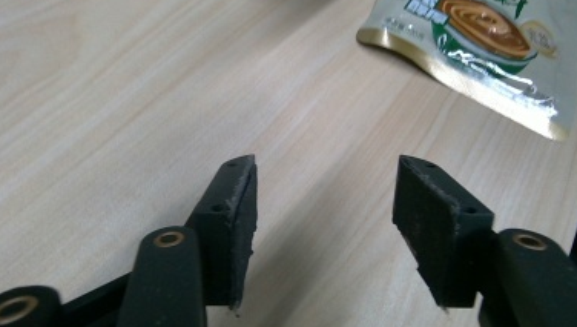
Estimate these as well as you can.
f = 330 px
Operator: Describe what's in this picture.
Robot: Two black gripper fingers are open over a light wood-grain surface, with a shiny printed packet partly in view at the top right.
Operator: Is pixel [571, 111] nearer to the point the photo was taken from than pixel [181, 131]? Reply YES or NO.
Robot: NO
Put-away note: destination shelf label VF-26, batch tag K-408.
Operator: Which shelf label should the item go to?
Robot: It should go to shelf label VF-26.
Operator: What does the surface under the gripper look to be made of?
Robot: Light wood or wood-look laminate
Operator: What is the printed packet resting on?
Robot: The wood-grain surface
